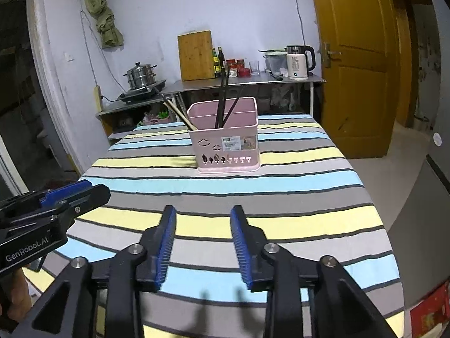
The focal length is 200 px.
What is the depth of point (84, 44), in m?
1.241
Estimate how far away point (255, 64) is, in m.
1.405
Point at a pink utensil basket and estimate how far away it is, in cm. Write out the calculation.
Position in the image: (234, 143)
Edge pixels: (190, 138), (257, 133)
Size in the image = √((257 − 190)² + (138 − 133)²) = 67 px
True size ≈ 13.7 cm
Distance from the camera = focal length × true size / size in the image = 200 × 13.7 / 67 = 40.9 cm
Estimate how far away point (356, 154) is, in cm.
135.7
